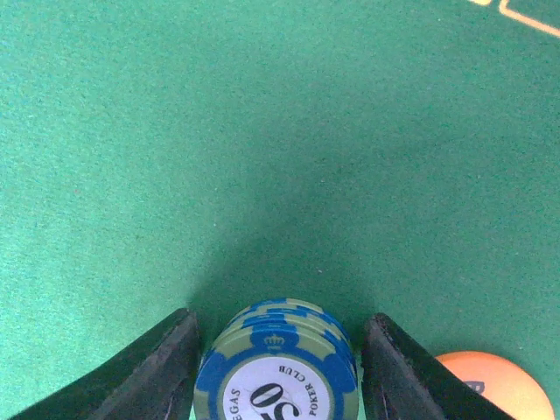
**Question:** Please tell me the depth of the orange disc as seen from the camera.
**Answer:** About 3.7 in.

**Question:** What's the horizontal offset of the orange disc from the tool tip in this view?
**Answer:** Right 2.3 in.

